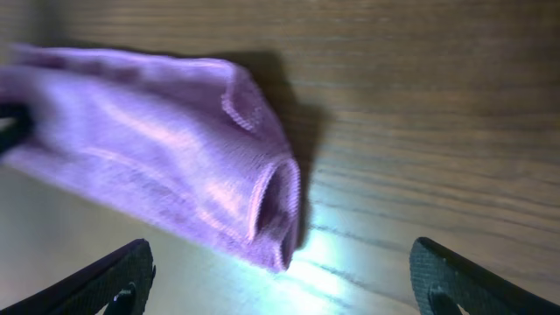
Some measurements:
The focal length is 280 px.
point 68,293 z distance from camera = 0.063 m.
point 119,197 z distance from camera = 0.234 m.
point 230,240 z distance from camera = 0.183 m.
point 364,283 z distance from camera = 0.166 m.
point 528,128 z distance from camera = 0.119 m.
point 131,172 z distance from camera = 0.220 m.
